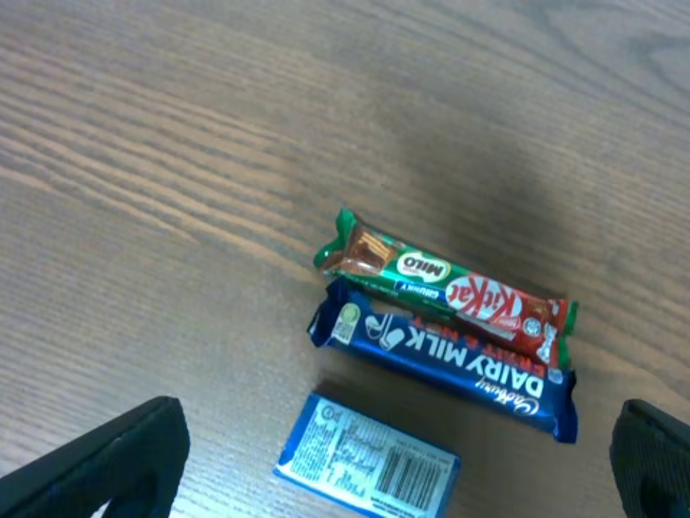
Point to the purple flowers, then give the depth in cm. No purple flowers in view.
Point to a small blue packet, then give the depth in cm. (368, 456), 20.7 centimetres
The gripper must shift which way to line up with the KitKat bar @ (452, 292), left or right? Right.
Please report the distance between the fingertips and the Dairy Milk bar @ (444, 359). ~13.9 centimetres.
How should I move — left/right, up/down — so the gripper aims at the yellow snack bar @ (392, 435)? No yellow snack bar in view.
